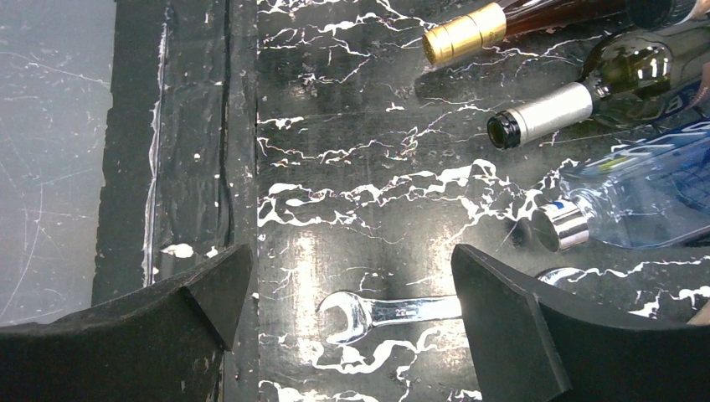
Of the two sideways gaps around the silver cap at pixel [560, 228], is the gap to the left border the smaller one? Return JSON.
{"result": "no"}
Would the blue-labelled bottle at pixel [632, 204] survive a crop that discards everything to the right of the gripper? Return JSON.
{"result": "no"}
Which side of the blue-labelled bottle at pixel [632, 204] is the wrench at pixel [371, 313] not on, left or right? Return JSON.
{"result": "right"}
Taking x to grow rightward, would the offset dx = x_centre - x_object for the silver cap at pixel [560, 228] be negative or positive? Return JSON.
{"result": "negative"}
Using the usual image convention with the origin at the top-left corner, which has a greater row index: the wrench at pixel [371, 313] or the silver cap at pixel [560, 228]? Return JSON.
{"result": "the wrench"}
